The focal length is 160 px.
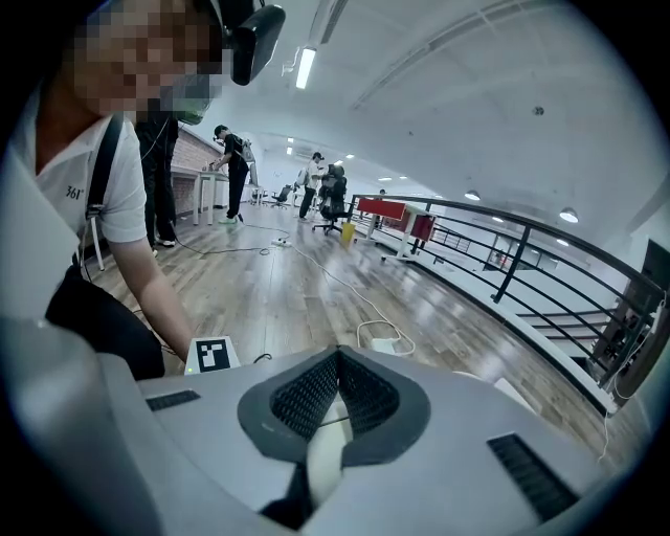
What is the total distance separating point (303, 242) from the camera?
2.000 m

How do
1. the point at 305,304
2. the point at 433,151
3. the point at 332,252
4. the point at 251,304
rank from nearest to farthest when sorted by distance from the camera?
1. the point at 251,304
2. the point at 305,304
3. the point at 332,252
4. the point at 433,151

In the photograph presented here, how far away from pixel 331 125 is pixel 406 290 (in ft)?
14.376

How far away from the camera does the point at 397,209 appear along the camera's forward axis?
175.2 centimetres

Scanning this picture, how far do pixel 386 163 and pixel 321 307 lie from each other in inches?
200.63

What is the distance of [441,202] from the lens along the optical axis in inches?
73.63

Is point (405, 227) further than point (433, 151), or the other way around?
point (433, 151)

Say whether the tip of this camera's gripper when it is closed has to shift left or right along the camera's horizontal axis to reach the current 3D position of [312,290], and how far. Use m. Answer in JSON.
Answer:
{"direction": "left", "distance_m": 0.155}

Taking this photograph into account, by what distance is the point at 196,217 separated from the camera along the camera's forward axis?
1738mm

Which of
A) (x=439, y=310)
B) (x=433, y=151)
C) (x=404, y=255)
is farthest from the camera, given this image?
(x=433, y=151)

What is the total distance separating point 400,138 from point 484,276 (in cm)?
404.3

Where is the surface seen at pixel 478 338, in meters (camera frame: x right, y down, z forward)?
(0.951, 0.462, 0.808)

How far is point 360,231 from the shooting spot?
3703mm

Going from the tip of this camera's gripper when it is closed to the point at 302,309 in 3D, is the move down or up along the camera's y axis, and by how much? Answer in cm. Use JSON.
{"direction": "down", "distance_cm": 15.2}

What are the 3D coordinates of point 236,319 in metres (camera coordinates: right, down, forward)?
(-0.453, 0.220, 0.618)

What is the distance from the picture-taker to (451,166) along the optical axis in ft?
11.989

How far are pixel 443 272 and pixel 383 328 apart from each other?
61.48 inches

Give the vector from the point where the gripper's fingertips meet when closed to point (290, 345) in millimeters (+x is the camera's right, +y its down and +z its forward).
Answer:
(-180, 245, 470)

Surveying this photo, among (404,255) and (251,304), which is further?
(404,255)

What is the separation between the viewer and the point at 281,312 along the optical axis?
2.441 ft

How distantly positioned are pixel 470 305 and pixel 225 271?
84.21 inches

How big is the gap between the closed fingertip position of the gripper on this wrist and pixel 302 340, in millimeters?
579

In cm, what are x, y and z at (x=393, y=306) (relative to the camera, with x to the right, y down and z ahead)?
(37.1, 24.2, 102.2)

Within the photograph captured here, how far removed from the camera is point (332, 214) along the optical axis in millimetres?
2584

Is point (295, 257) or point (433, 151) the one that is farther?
point (433, 151)

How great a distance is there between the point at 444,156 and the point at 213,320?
5.740 m

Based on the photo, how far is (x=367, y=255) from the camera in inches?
80.95
